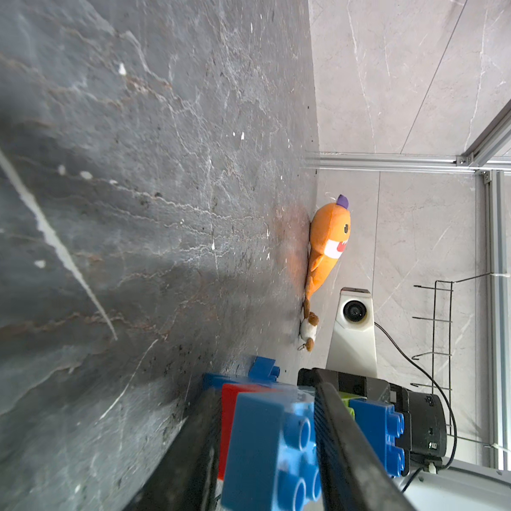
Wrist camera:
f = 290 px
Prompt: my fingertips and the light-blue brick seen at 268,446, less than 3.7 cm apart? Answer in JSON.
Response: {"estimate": true}

